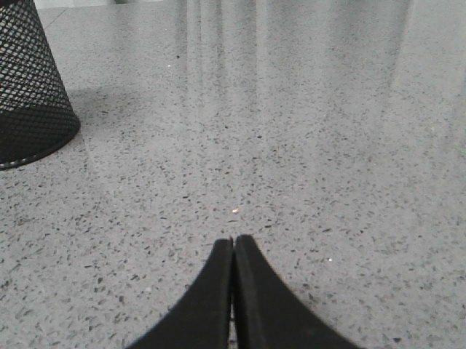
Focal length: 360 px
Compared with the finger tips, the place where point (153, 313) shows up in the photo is lower.
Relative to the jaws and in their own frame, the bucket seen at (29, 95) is 12.8cm to the left, 3.4cm up and 12.9cm forward.
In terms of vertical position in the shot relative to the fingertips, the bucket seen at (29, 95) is further up.
